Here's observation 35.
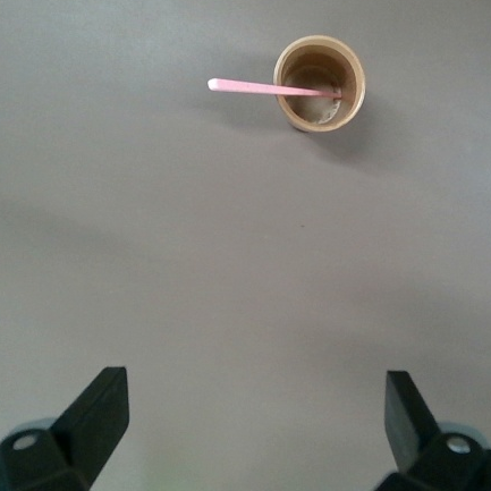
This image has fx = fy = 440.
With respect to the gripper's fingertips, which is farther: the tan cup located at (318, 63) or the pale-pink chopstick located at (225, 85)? the tan cup
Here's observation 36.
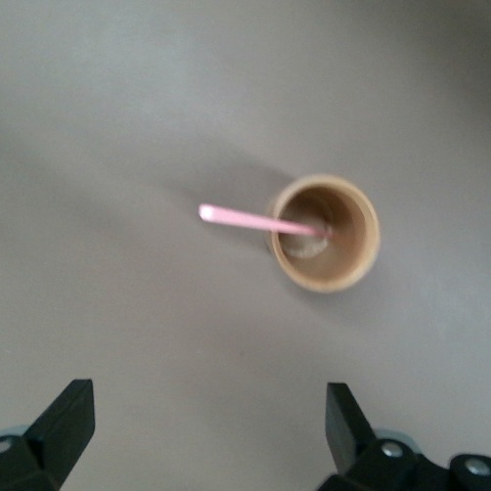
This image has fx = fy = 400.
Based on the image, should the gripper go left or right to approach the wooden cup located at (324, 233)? right
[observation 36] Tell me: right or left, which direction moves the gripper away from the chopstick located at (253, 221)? left
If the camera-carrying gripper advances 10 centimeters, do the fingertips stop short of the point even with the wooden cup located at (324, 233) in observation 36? yep
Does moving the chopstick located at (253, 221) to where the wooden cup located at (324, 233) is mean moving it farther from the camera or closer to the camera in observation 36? farther
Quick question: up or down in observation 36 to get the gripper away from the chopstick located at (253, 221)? down
